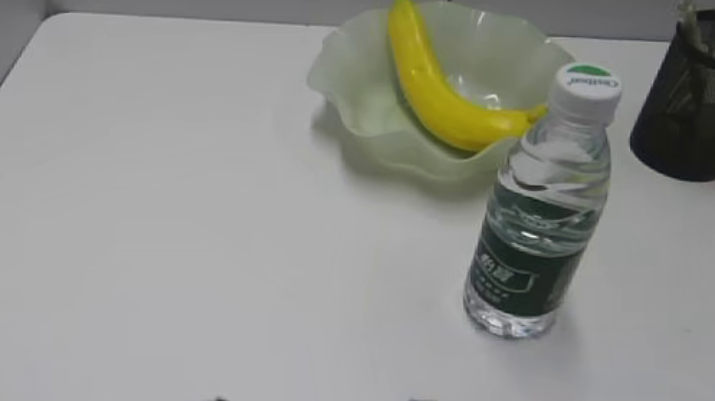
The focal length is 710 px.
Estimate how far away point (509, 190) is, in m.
0.375
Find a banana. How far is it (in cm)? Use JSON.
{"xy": [436, 74], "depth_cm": 57.2}
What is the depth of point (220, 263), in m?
0.480
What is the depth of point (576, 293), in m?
0.469
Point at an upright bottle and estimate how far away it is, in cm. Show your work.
Position in the image: (540, 219)
Edges: (496, 181), (599, 221)
Span in the image = √((599 - 496)² + (221 - 181)²) = 110 px
Actual span ≈ 5.7 cm
Depth = focal length × actual span / span in the image = 710 × 5.7 / 110 = 36.8 cm
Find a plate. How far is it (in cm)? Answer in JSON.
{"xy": [374, 95], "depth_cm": 60.9}
